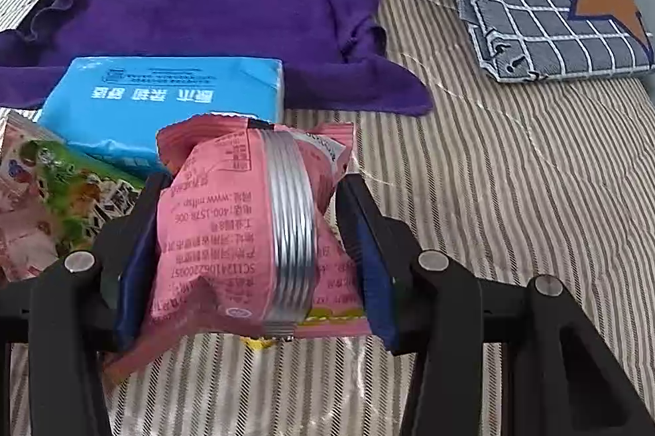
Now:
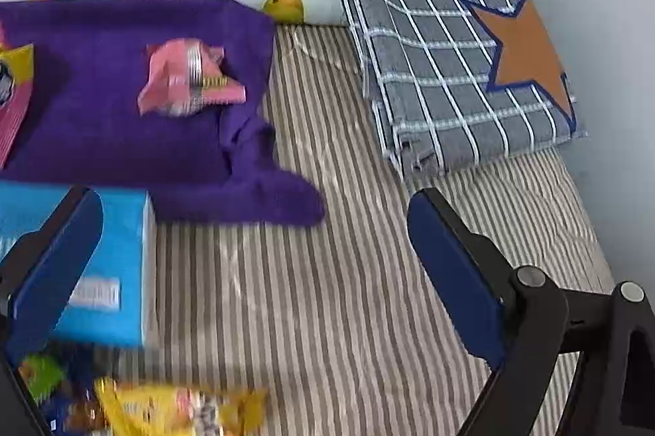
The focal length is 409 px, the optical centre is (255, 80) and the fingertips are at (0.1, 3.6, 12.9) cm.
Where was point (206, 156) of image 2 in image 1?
[326, 56]
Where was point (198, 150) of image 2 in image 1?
[319, 53]
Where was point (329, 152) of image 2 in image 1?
[434, 62]
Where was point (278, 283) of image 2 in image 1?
[393, 159]
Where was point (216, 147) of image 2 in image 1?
[335, 47]
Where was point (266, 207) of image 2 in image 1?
[381, 88]
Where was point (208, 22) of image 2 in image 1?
out of view
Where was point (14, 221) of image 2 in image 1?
[160, 77]
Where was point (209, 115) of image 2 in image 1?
[328, 28]
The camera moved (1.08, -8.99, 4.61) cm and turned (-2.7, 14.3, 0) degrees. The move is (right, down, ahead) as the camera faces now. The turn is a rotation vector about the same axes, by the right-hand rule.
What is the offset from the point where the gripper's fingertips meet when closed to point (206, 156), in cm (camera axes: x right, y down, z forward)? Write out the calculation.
Match in image 1: (326, 56)
Lens distortion: small
Corrected for the turn = (326, 56) rotated by (2.7, -14.3, 0) degrees = (223, 37)
Disparity in y = 37 - 156 = -119 px
Pixels from centre = 37 - 80 = -43 px
Depth = (focal length × move down - pixels from centre × move ahead) / disparity = (409 × (-8.99) - (-43) × 4.61) / (-119) = (-3676.91 - (-198.23)) / (-119) = -3478.68 / (-119) = 29.2 cm
Right of the camera = (x - centre x) × depth / focal length = (206 - 255) × 29.2 / 409 = -3.5 cm
Down from the camera = (y - centre y) × depth / focal length = (156 - 80) × 29.2 / 409 = 5.4 cm
Offset = (right, down, depth) - fingertips = (-3.5, 5.4, 29.2) - (0.1, 3.6, 12.9) = (-3.6, 1.8, 16.3) cm
If I closed now, would that point be between the fingertips? no
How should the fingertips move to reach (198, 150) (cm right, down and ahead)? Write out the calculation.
Match in image 1: (319, 53)
Lens distortion: small
Corrected for the turn = (319, 53) rotated by (2.7, -14.3, 0) degrees = (216, 34)
Disparity in y = 34 - 150 = -116 px
Pixels from centre = 34 - 80 = -46 px
Depth = (focal length × move down - pixels from centre × move ahead) / disparity = (409 × (-8.99) - (-46) × 4.61) / (-116) = (-3676.91 - (-212.06)) / (-116) = -3464.85 / (-116) = 29.9 cm
Right of the camera = (x - centre x) × depth / focal length = (198 - 255) × 29.9 / 409 = -4.2 cm
Down from the camera = (y - centre y) × depth / focal length = (150 - 80) × 29.9 / 409 = 5.1 cm
Offset = (right, down, depth) - fingertips = (-4.2, 5.1, 29.9) - (0.1, 3.6, 12.9) = (-4.3, 1.5, 17.0) cm
If I closed now, would that point be between the fingertips? no
